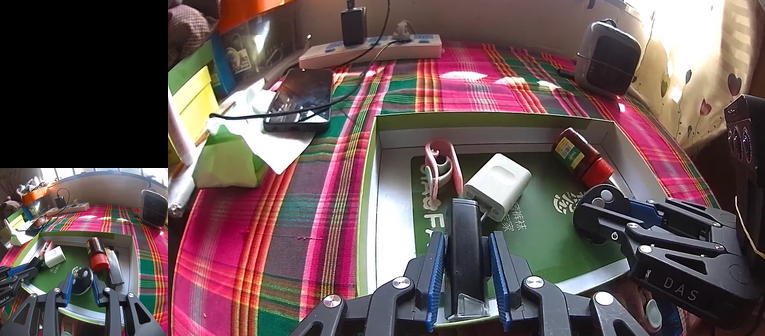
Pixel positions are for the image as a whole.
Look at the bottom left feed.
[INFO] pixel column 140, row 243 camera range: 16cm
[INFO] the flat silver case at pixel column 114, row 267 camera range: 12cm
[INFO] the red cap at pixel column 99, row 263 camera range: 11cm
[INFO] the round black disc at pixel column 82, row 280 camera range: 10cm
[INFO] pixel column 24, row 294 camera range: 12cm
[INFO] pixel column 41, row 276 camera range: 14cm
